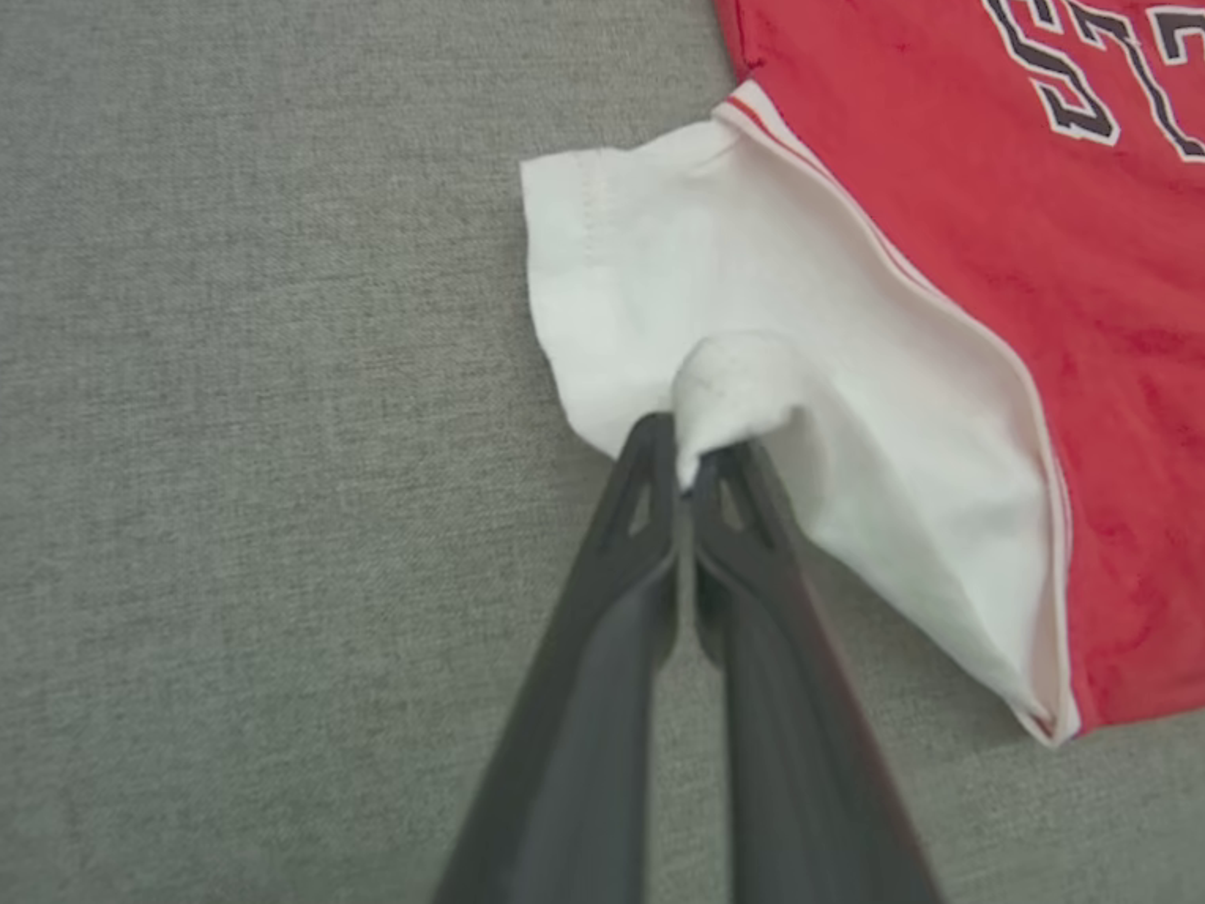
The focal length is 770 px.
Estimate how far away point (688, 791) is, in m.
0.14
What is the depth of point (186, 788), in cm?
12.0
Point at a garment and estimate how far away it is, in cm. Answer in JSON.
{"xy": [1137, 245], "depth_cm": 19.7}
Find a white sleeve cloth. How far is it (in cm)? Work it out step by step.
Pixel: (731, 308)
Opposite edges: (562, 153), (1069, 673)
Size in pixels = √((1069 - 562)² + (673 - 153)²) = 726 px
True size ≈ 14.9 cm
Depth = focal length · true size / size in pixels = 770 · 14.9 / 726 = 15.8 cm
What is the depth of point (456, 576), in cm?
13.9
